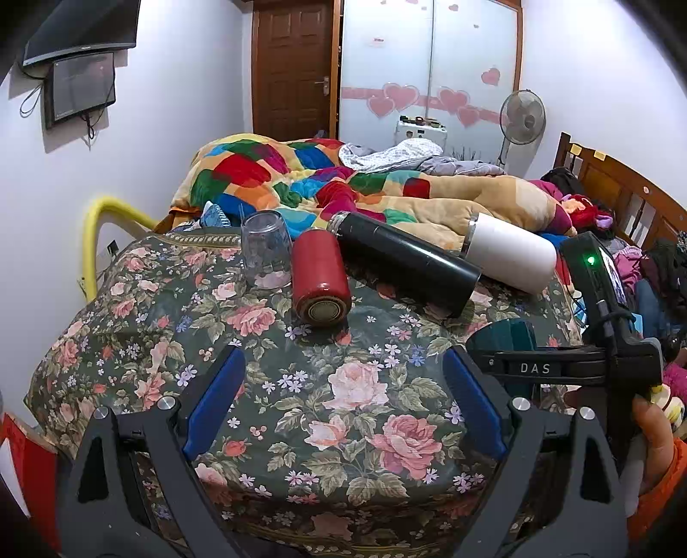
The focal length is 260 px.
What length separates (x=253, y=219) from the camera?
1.032 feet

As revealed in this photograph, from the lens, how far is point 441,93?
1.652 m

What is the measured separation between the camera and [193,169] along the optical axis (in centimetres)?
73.9

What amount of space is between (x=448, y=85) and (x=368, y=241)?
212.9 centimetres

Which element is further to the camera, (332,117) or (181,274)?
(332,117)

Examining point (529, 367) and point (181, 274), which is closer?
point (529, 367)

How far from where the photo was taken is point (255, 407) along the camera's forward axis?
216mm

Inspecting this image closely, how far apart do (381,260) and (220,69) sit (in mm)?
2515

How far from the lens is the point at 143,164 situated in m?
1.093

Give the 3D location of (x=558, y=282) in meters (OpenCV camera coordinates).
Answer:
(0.448, 0.013, 0.417)

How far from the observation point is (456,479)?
0.162 metres

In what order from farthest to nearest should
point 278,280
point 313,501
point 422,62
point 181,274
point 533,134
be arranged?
point 422,62
point 533,134
point 181,274
point 278,280
point 313,501

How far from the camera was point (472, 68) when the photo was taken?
1.453 meters

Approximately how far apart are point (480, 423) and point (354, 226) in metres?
0.289

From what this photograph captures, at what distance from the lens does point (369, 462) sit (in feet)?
0.595

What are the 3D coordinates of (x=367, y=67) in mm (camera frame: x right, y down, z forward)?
(182, -1642, 1585)

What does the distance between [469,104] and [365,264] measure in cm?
218.0

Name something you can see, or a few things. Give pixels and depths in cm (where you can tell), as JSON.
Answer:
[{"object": "white flask", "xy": [507, 251], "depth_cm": 30.0}, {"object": "floral cloth", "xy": [352, 412], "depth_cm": 21.7}, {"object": "clear glass", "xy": [265, 251]}, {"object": "red flask", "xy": [320, 281], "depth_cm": 26.3}, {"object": "colourful quilt", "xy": [326, 180]}, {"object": "teal cup", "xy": [505, 339], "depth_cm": 19.6}]
